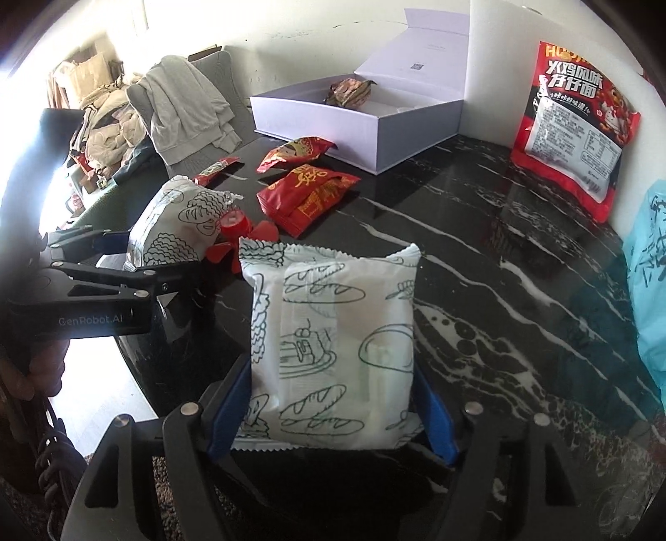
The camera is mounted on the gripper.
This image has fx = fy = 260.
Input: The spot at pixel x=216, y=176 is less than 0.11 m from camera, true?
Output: nope
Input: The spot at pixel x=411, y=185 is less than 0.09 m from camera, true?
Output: nope
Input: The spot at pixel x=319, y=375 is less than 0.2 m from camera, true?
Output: yep
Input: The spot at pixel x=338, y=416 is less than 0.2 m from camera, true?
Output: yep
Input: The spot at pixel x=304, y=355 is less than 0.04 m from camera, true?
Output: nope
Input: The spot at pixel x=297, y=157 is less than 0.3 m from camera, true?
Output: yep
